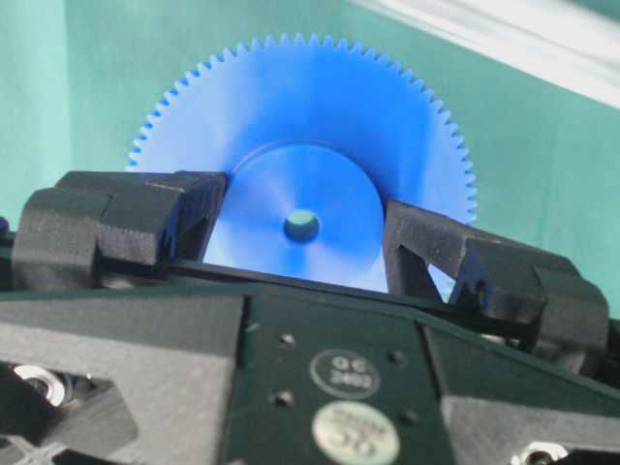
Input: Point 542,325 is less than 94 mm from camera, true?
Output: no
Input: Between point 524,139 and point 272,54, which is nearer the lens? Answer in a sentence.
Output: Of the two, point 272,54 and point 524,139, the one nearest the camera is point 272,54.
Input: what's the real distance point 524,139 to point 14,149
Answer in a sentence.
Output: The Euclidean distance from point 524,139 to point 14,149 measures 256 mm.
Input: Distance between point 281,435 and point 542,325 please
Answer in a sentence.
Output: Going straight from point 281,435 to point 542,325 covers 67 mm.
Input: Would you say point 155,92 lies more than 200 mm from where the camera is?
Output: yes
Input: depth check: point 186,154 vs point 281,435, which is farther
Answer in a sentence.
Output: Between point 186,154 and point 281,435, the one lying at greater depth is point 186,154.
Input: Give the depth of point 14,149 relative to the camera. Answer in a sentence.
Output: The z-distance from the camera to point 14,149 is 311 mm.
